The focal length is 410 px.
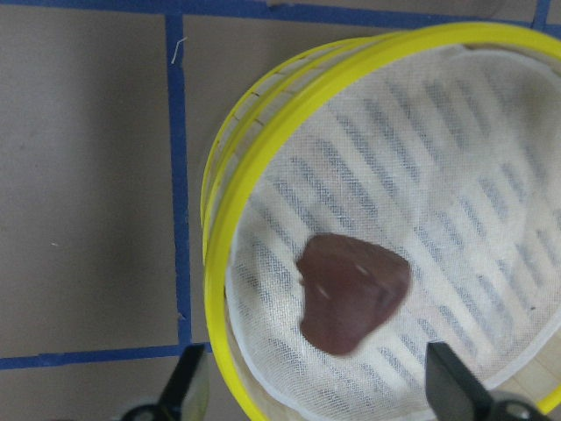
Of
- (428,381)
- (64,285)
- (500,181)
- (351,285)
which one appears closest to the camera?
(428,381)

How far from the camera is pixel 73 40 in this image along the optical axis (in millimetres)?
230

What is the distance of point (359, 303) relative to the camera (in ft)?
0.613

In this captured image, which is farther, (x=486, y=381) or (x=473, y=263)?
(x=486, y=381)

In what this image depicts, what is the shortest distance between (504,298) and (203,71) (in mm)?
227

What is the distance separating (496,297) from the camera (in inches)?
9.40

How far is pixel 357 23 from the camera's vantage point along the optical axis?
25.6 centimetres

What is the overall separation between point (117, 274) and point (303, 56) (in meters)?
0.191

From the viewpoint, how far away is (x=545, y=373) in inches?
9.52

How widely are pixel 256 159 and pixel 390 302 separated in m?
0.092

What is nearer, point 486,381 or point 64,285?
point 486,381

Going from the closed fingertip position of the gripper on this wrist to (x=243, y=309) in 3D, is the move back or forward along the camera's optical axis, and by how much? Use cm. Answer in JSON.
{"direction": "forward", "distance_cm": 3.8}

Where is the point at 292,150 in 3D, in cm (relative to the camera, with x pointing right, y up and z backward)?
(0.4, 2.7, -18.5)

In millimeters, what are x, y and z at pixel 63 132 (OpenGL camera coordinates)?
(-134, 47, -245)

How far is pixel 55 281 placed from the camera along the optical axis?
0.902 ft

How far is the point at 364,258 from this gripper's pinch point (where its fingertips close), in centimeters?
5.5

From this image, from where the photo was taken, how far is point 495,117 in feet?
0.657

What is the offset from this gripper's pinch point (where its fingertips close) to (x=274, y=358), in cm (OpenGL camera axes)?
(-1.7, -1.9, -5.2)

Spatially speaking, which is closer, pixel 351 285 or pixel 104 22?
pixel 351 285

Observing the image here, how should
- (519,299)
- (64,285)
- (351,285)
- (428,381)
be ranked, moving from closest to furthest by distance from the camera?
(428,381) → (351,285) → (519,299) → (64,285)

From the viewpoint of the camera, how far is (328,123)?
18.5 cm

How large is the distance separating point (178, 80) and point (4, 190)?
12.8 centimetres

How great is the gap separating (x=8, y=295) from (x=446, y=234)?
282 millimetres

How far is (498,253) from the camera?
228 mm

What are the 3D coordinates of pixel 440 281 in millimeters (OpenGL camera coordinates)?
(88, -40, -228)

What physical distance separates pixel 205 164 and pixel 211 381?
6.87 inches

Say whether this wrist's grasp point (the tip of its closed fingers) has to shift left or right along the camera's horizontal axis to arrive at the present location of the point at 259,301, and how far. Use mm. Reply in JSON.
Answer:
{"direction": "left", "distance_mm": 25}
